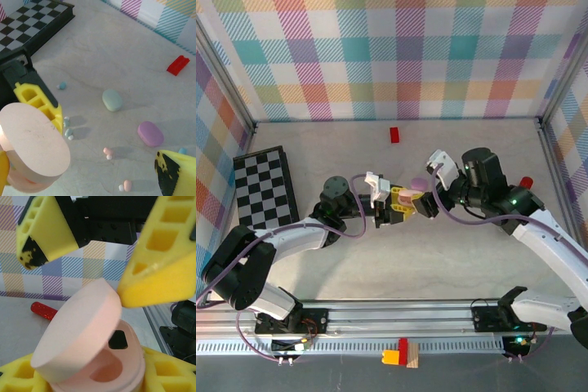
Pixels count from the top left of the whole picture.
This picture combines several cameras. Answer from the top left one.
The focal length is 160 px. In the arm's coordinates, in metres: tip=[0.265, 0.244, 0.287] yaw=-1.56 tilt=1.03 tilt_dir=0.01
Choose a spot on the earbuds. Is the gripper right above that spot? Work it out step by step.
Earbuds: at (108, 151)
Where the gripper would land: (82, 189)
Gap right in the picture ≈ 0.059 m
Gap up in the picture ≈ 0.072 m
Picture right, in the arm's axes = (cos(yaw), sin(yaw)) = (cos(-1.56), sin(-1.56)) = (0.011, -1.000)
Picture up, in the arm's axes = (-sin(yaw), cos(yaw)) = (1.000, 0.011)
Move = gap right × picture right + gap up × picture up = 0.059 × (0.011, -1.000) + 0.072 × (1.000, 0.011) = (0.073, -0.058) m
Target = tip + move = (0.265, 0.244) + (0.073, -0.058) = (0.338, 0.186) m
Distance to move = √(0.073² + (-0.058)²) = 0.093 m
Lined up (within 0.02 m)? 0.093 ≥ 0.02, so no
